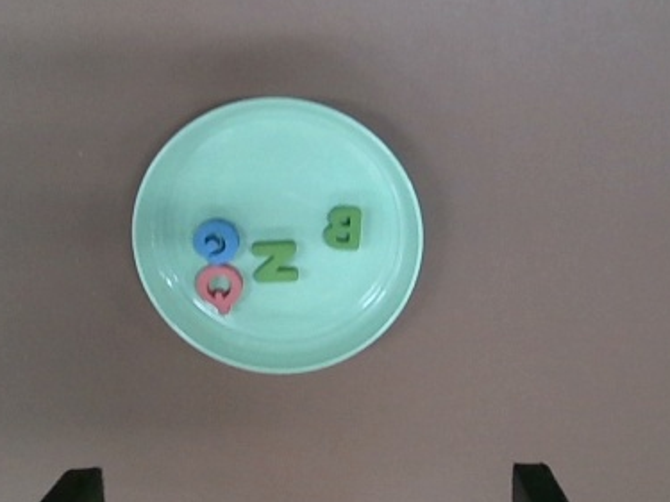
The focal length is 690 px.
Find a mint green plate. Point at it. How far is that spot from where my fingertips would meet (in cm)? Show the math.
Where the fingertips would meet: at (308, 477), depth: about 16.4 cm
Mint green plate: at (281, 168), depth: about 47.6 cm
Ahead = object depth - fingertip depth = 47.6 - 16.4 = 31.2 cm
Right of the fingertips: about -3.9 cm
Down from the fingertips: about -9.9 cm
Straight-line distance = sqrt(ahead^2 + right^2 + down^2) = sqrt(31.2^2 + (-3.9)^2 + (-9.9)^2) = 33.0 cm
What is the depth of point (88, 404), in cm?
53.6
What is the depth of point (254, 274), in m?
0.497
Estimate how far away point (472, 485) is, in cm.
56.2
